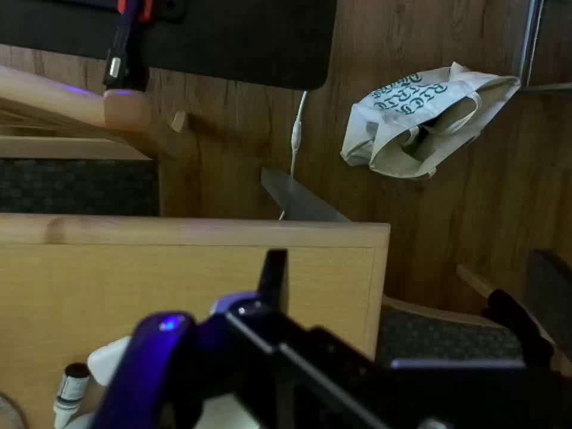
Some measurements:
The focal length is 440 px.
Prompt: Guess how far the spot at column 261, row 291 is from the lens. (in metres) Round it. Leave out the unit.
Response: 0.13

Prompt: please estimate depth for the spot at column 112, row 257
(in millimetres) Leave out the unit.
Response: 489

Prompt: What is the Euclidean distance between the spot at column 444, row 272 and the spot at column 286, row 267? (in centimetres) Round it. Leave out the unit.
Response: 154

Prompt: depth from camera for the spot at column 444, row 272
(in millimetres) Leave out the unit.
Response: 1560

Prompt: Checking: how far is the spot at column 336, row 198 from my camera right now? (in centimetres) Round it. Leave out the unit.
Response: 141

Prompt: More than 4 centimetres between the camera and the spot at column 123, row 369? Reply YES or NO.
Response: YES

